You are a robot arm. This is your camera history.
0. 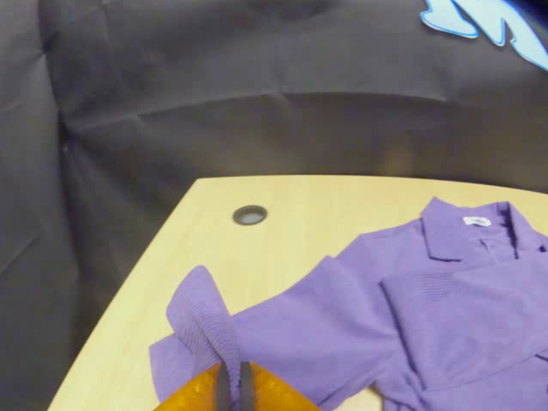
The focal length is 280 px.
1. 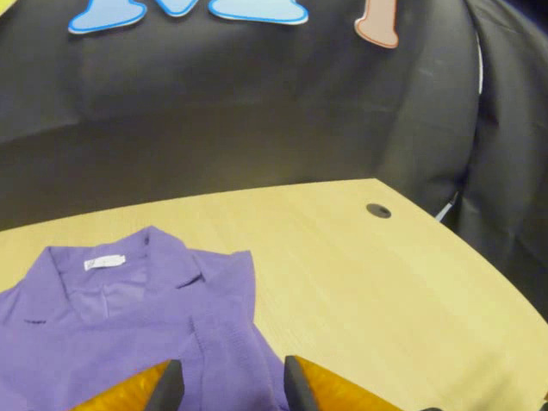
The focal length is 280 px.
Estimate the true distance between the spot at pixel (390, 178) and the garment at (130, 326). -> Measured in 3D, the distance from the spot at pixel (390, 178) to the garment at (130, 326) is 711 millimetres.
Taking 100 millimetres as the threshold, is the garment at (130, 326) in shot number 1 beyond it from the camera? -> Yep.
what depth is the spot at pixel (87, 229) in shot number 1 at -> From the lens, the spot at pixel (87, 229) in shot number 1 is about 384 millimetres away.
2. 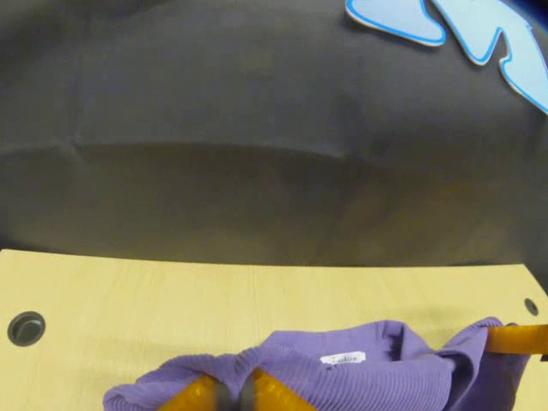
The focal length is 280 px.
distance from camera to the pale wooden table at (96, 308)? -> The pale wooden table at (96, 308) has a depth from the camera of 254 millimetres.
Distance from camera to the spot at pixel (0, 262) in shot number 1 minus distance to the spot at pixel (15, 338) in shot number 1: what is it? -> The distance from the camera to the spot at pixel (0, 262) in shot number 1 minus the distance to the spot at pixel (15, 338) in shot number 1 comes out to 115 millimetres.
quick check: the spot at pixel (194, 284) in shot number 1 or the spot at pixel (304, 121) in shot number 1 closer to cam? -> Of the spot at pixel (194, 284) in shot number 1 and the spot at pixel (304, 121) in shot number 1, the camera is closer to the spot at pixel (194, 284) in shot number 1.
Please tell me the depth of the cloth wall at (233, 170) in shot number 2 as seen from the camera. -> The cloth wall at (233, 170) in shot number 2 lies at roughly 310 millimetres from the camera.
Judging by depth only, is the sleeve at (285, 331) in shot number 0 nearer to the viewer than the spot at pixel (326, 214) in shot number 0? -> Yep.
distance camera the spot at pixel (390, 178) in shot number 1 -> The scene depth at the spot at pixel (390, 178) in shot number 1 is 711 millimetres.
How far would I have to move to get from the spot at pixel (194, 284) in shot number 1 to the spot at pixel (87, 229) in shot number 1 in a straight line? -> The spot at pixel (194, 284) in shot number 1 and the spot at pixel (87, 229) in shot number 1 are 253 millimetres apart.
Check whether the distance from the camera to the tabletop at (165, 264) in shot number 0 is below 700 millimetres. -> Yep.
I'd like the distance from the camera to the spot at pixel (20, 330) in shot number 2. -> The depth of the spot at pixel (20, 330) in shot number 2 is 185 millimetres.
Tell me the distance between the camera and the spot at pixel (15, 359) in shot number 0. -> In camera coordinates, the spot at pixel (15, 359) in shot number 0 has a depth of 356 millimetres.
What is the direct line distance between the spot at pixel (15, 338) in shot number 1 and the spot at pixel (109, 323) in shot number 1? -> Going straight from the spot at pixel (15, 338) in shot number 1 to the spot at pixel (109, 323) in shot number 1 covers 121 millimetres.
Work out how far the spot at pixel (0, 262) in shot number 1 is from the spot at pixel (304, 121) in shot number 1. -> The spot at pixel (304, 121) in shot number 1 lies at a distance from the spot at pixel (0, 262) in shot number 1 of about 631 millimetres.
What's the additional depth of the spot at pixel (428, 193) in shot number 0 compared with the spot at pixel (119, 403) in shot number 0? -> The depth offset of the spot at pixel (428, 193) in shot number 0 relative to the spot at pixel (119, 403) in shot number 0 is 305 millimetres.
